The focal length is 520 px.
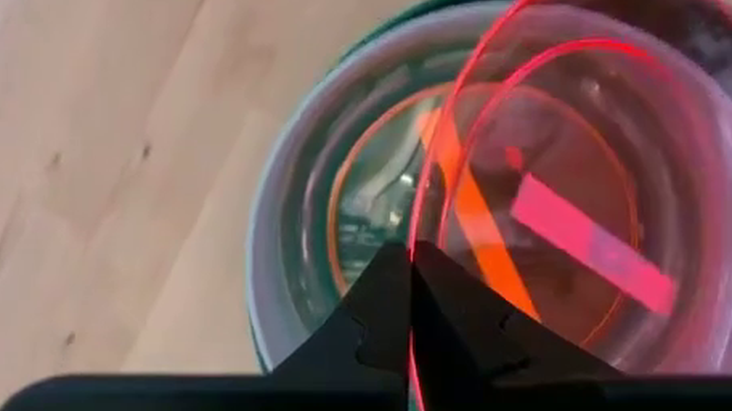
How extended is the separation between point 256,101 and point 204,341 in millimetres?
129

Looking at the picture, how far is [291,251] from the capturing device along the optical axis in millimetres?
216

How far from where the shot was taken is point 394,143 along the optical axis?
212mm

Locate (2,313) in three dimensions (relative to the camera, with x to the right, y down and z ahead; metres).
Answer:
(-0.203, 0.060, 0.285)

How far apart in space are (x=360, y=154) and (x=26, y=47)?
201 millimetres

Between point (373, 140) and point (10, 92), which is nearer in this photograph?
point (373, 140)

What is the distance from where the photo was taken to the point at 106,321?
0.921 feet

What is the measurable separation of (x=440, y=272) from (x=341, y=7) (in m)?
0.202

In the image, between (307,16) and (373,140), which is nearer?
(373,140)

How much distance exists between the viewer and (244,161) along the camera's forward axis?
26.7cm

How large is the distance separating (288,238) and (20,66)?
0.616ft

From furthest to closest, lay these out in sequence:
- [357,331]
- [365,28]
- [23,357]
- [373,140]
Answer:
[23,357] → [365,28] → [373,140] → [357,331]

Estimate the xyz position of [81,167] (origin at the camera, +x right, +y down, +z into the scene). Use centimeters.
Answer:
(-15.3, -2.0, 27.5)

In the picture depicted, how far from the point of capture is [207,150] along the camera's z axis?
268mm

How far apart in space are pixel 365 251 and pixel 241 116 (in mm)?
103

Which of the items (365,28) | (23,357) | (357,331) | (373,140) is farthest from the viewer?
(23,357)

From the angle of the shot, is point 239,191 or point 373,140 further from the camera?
point 239,191

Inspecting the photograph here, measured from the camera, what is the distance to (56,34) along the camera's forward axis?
0.269 meters

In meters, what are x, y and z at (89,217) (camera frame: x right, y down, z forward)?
(-0.149, 0.006, 0.277)

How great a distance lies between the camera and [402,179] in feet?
0.704

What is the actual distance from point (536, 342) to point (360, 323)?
0.023 m

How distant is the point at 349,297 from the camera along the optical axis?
79 millimetres

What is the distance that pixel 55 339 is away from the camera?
0.932 feet
